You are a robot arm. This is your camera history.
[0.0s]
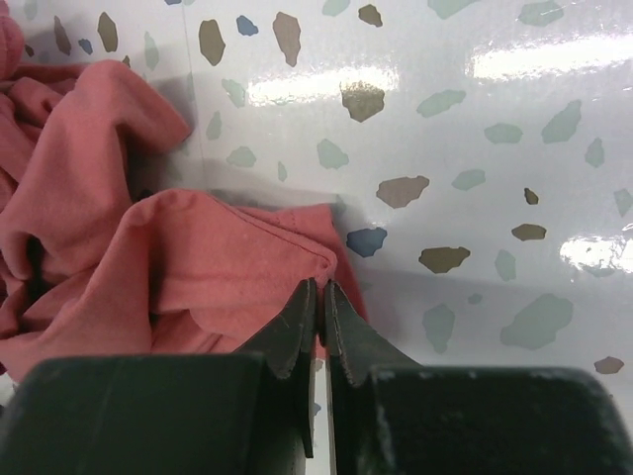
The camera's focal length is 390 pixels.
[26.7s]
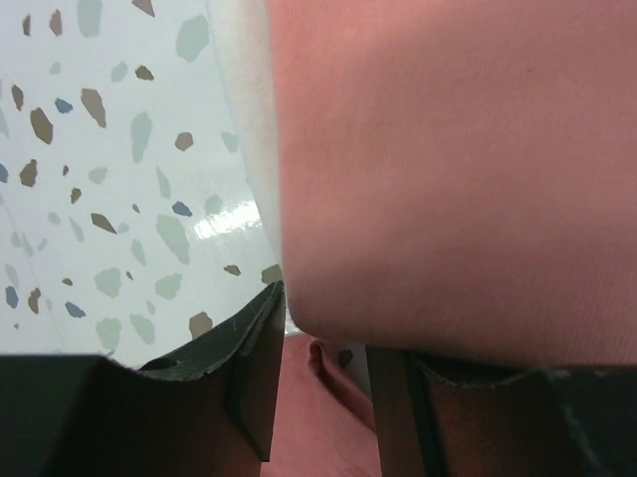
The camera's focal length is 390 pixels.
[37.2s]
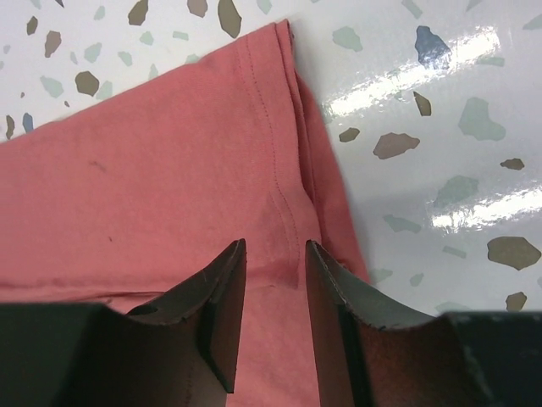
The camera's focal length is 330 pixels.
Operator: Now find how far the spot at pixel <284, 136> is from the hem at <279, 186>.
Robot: About 2.7 cm
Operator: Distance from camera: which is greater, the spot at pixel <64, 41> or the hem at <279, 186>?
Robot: The spot at pixel <64, 41>
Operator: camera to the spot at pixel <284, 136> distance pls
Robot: About 17.1 cm
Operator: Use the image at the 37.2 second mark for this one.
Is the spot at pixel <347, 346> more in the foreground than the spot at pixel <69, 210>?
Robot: Yes
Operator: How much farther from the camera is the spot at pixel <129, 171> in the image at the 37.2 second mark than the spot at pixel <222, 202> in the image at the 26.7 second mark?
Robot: 4.7 cm
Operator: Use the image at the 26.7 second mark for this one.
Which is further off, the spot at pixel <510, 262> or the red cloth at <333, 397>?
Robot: The red cloth at <333, 397>
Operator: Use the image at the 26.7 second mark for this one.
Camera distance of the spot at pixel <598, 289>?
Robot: About 7.5 cm
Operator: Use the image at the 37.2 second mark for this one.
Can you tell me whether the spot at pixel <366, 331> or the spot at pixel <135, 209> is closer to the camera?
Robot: The spot at pixel <366, 331>
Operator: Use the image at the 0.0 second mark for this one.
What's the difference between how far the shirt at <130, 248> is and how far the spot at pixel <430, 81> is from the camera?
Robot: About 2.6 cm
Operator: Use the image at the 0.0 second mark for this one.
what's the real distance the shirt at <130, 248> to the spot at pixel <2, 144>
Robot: About 7.9 cm
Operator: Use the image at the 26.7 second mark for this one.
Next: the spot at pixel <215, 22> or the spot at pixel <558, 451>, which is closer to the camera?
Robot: The spot at pixel <558, 451>
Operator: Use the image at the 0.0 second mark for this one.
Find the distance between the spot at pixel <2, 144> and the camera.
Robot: About 17.2 cm
